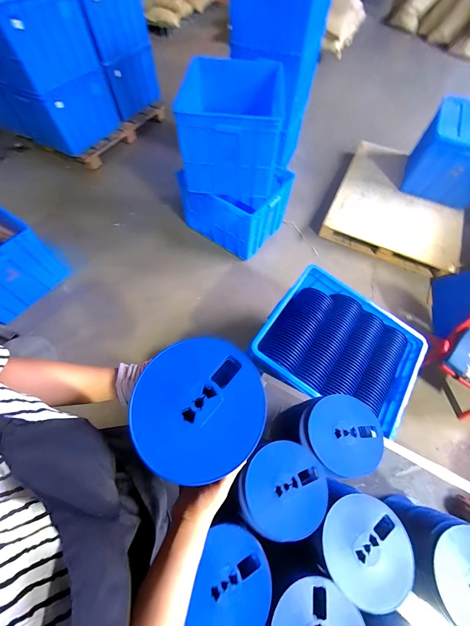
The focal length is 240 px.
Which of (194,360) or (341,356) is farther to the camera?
(341,356)

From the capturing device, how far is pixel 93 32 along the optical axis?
160.0 centimetres

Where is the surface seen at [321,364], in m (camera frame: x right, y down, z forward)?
(0.341, 0.204, 0.944)

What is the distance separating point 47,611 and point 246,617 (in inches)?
17.35

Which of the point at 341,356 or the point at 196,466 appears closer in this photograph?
the point at 196,466

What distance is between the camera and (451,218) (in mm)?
1727

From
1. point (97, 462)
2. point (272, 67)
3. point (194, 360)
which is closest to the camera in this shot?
point (97, 462)

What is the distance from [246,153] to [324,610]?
146.4cm

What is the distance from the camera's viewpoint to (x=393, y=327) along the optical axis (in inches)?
40.57

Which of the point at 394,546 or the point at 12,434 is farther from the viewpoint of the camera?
the point at 394,546

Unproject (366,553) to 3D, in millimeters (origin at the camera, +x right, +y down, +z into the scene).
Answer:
(259, 474, 473)

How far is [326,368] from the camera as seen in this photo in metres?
0.940

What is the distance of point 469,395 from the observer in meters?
1.196

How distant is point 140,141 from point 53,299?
1665 mm

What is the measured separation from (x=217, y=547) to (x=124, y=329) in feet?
4.009

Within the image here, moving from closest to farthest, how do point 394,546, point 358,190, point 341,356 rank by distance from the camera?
1. point 394,546
2. point 341,356
3. point 358,190

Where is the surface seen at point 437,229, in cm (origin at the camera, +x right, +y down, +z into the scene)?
(142.7, -59.1, 169.3)

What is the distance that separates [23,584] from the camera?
0.179 metres

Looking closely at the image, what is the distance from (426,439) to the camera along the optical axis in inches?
48.83

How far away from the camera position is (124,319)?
1464mm

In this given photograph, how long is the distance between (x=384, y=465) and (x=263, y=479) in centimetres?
46.1

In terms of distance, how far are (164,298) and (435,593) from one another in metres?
1.492

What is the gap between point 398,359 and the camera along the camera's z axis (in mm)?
995
